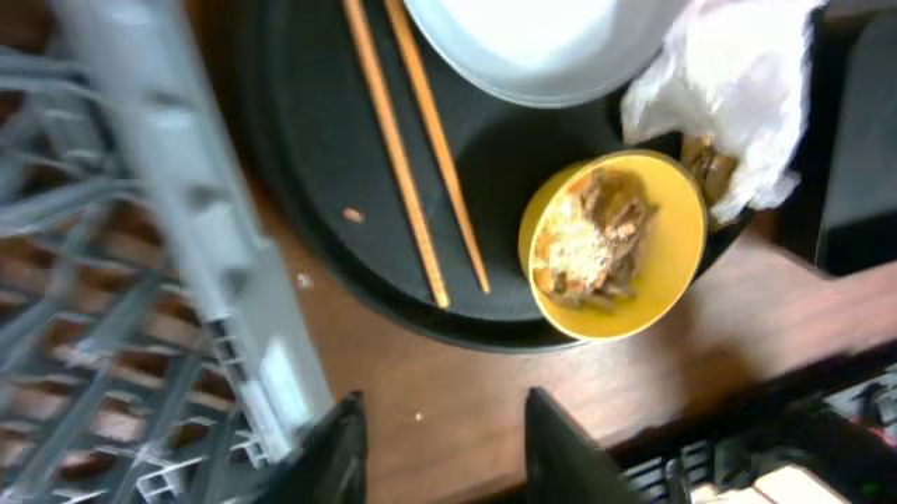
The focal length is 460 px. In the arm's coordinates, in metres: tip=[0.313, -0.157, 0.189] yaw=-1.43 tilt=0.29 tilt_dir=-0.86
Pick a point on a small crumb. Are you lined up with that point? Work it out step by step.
Small crumb: at (351, 212)
Spot straight below the gripper: (370, 213)
Offset right in the picture ≈ -0.012 m
Offset up in the picture ≈ 0.002 m
Picture right, in the arm's axes = (cos(yaw), sin(yaw)) = (cos(-1.43), sin(-1.43)) = (0.140, -0.990)
Picture up, in the arm's axes = (-sin(yaw), cos(yaw)) = (0.990, 0.140)
Move = offset right × picture right + offset up × picture up = -0.012 × (0.140, -0.990) + 0.002 × (0.990, 0.140) = (0.000, 0.012) m
Goal = tip + move = (0.313, -0.157) + (0.000, 0.012) = (0.313, -0.145) m
Distance to move = √(0.000² + 0.012²) = 0.012 m
Lined up (within 0.02 m)? 0.012 < 0.02, so yes
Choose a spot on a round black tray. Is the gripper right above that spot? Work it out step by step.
Round black tray: at (316, 140)
Spot straight below the gripper: (370, 213)
Offset right in the picture ≈ -0.029 m
Offset up in the picture ≈ 0.044 m
Picture right, in the arm's axes = (cos(yaw), sin(yaw)) = (cos(-1.43), sin(-1.43)) = (0.140, -0.990)
Picture up, in the arm's axes = (-sin(yaw), cos(yaw)) = (0.990, 0.140)
Move = offset right × picture right + offset up × picture up = -0.029 × (0.140, -0.990) + 0.044 × (0.990, 0.140) = (0.039, 0.035) m
Goal = tip + move = (0.313, -0.157) + (0.039, 0.035) = (0.352, -0.122) m
Distance to move = √(0.039² + 0.035²) = 0.052 m
Lined up (within 0.02 m)? 0.052 ≥ 0.02, so no
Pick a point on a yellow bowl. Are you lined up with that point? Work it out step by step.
Yellow bowl: at (674, 252)
Spot straight below the gripper: (370, 213)
Offset right in the picture ≈ 0.195 m
Offset up in the picture ≈ -0.027 m
Picture right, in the arm's axes = (cos(yaw), sin(yaw)) = (cos(-1.43), sin(-1.43)) = (0.140, -0.990)
Picture up, in the arm's axes = (-sin(yaw), cos(yaw)) = (0.990, 0.140)
Move = offset right × picture right + offset up × picture up = 0.195 × (0.140, -0.990) + (-0.027) × (0.990, 0.140) = (0.001, -0.197) m
Goal = tip + move = (0.313, -0.157) + (0.001, -0.197) = (0.314, -0.354) m
Distance to move = √(0.001² + (-0.197)²) = 0.197 m
Lined up (within 0.02 m)? 0.197 ≥ 0.02, so no
